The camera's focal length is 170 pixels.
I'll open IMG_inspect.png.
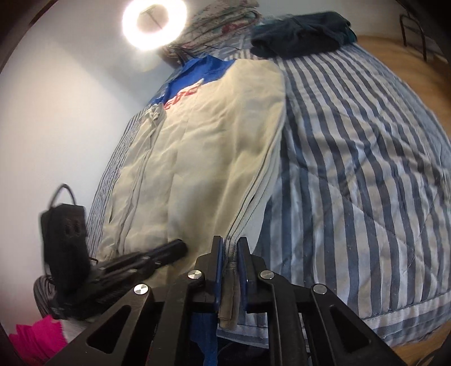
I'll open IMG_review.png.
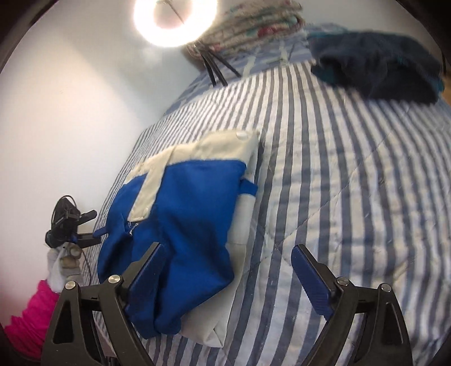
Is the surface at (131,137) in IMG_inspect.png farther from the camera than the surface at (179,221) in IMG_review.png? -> Yes.
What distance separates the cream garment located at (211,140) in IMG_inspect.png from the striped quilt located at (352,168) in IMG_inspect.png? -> Approximately 21.8 cm.
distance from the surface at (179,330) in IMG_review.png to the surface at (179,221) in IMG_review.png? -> Approximately 11.5 cm.
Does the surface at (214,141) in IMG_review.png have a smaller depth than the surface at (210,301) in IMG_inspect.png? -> No.
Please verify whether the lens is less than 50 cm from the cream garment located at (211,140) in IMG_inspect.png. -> Yes.
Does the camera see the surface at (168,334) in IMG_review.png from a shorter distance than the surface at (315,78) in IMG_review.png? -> Yes.
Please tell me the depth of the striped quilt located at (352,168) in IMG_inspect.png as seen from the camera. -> Approximately 18.6 cm.
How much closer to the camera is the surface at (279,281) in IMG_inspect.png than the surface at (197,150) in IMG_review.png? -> 16.3 cm.
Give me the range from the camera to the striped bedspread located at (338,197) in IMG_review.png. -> Approximately 14.5 cm.
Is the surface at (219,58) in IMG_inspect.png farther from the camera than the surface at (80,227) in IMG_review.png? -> Yes.
